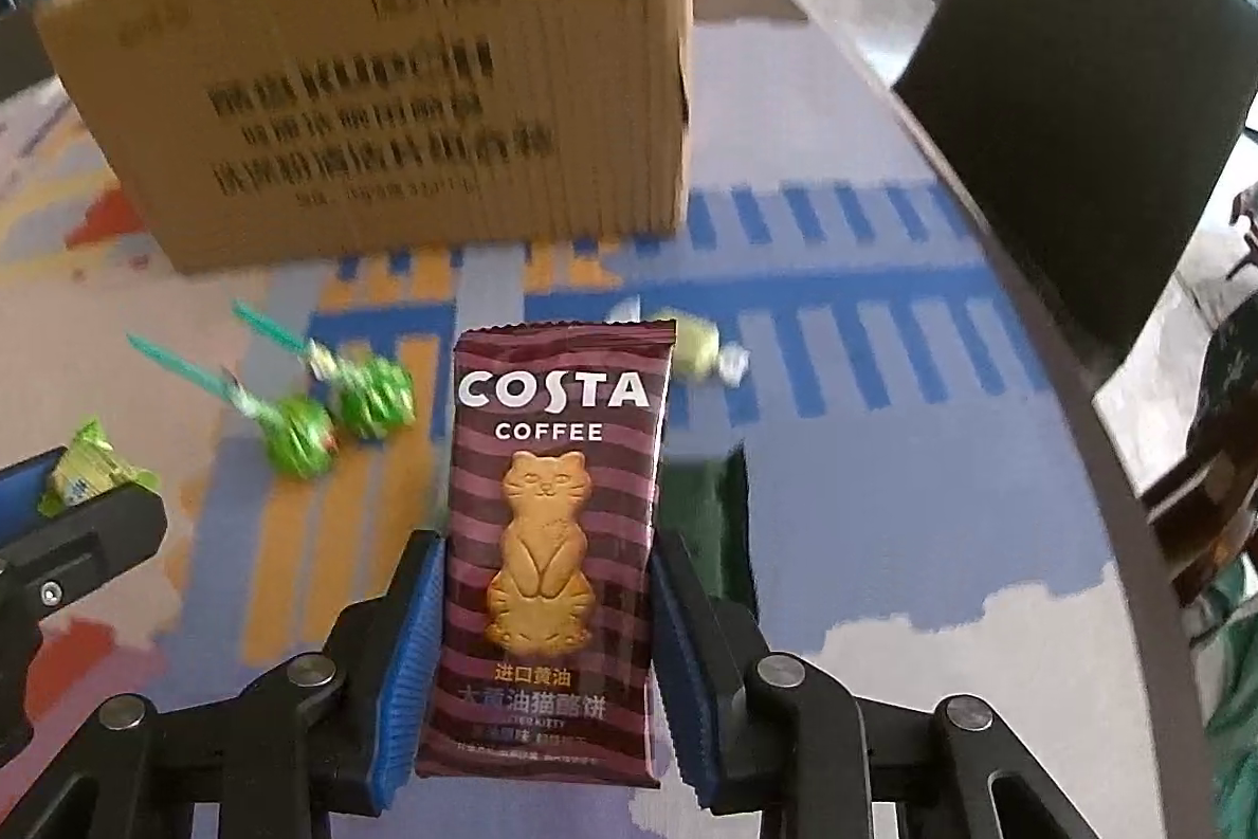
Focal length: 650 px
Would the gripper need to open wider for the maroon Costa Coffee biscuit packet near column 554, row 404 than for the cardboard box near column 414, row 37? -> No.
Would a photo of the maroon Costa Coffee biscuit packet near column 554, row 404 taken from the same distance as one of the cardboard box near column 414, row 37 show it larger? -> No.
